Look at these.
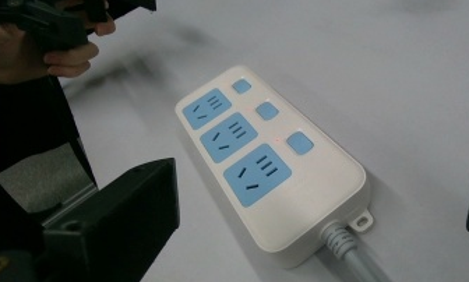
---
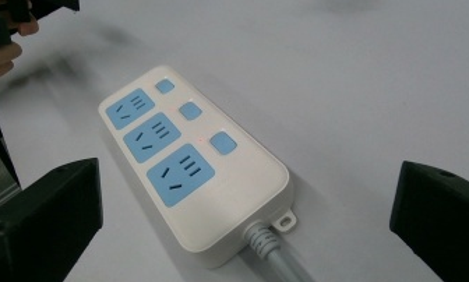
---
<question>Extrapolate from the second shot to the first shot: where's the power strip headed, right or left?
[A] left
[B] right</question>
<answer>B</answer>
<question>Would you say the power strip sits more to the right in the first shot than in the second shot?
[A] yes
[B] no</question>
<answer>A</answer>
